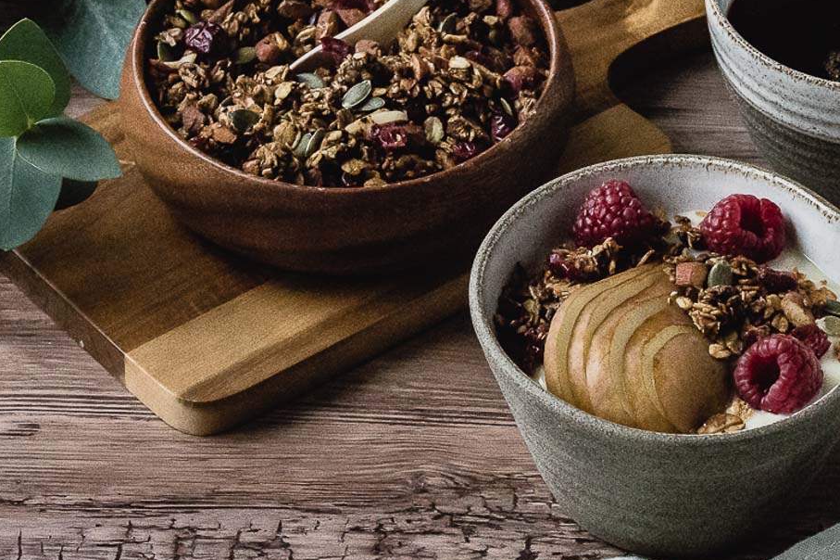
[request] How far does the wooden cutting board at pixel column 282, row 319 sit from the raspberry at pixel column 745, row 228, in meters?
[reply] about 0.163 m
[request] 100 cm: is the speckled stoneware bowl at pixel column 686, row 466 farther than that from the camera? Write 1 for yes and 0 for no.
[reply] 0
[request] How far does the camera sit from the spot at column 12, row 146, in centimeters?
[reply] about 68.1 cm
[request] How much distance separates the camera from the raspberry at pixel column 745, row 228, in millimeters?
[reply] about 634 mm
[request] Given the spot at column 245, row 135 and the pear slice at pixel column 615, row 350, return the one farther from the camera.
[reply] the spot at column 245, row 135
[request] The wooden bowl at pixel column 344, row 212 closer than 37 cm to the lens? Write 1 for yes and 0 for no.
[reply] 0
